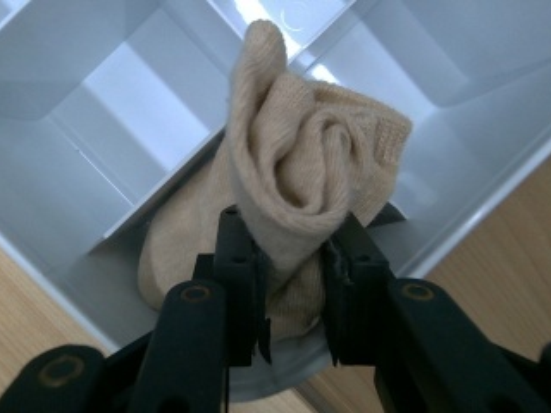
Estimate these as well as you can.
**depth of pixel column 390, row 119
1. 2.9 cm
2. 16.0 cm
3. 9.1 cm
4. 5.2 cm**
3

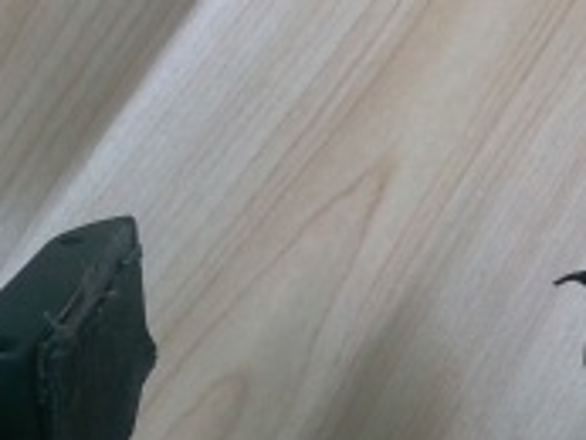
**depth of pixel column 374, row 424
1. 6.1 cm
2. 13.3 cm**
2

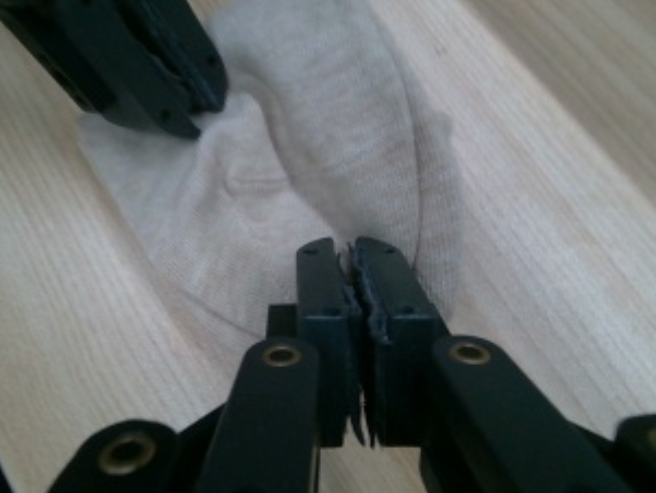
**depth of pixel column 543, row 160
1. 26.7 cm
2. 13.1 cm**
2

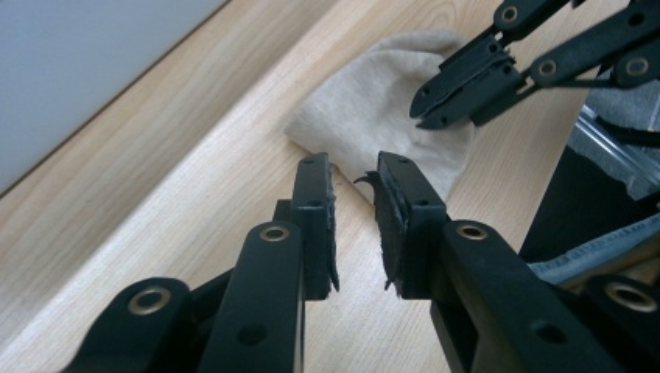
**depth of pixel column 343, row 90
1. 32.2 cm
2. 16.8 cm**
2

